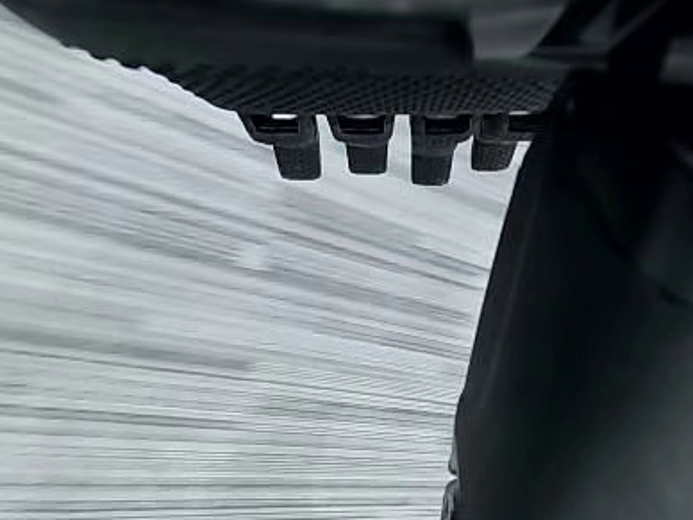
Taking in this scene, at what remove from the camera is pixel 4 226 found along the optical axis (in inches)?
23.02

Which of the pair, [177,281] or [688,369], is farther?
[177,281]

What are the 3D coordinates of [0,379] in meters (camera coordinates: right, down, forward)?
(-0.340, 0.119, 0.561)

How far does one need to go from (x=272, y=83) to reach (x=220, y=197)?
66.7cm

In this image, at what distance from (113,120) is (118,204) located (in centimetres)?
10.1

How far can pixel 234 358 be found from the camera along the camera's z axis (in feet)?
2.270

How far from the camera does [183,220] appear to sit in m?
0.683

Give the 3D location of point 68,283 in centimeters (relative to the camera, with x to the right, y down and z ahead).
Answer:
(-29.9, 2.5, 60.7)

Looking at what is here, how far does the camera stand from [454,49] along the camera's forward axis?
51 millimetres

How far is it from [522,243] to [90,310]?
637 mm

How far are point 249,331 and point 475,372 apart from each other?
0.663m

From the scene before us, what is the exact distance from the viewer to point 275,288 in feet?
2.421

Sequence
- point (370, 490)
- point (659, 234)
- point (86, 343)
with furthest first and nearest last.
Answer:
point (370, 490) > point (86, 343) > point (659, 234)

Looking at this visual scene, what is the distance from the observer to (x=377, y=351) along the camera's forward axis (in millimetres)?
811

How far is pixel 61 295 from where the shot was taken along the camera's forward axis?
1.974 feet

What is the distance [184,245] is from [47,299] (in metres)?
0.156

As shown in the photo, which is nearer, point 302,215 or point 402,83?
point 402,83

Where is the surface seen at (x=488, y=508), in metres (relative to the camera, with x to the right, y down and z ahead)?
(0.016, 0.028, 0.060)

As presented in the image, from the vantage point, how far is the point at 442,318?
896 mm

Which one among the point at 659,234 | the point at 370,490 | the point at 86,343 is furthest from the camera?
the point at 370,490

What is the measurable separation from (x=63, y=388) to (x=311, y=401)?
297 mm

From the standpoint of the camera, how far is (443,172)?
17.6 centimetres

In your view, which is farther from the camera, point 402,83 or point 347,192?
point 347,192
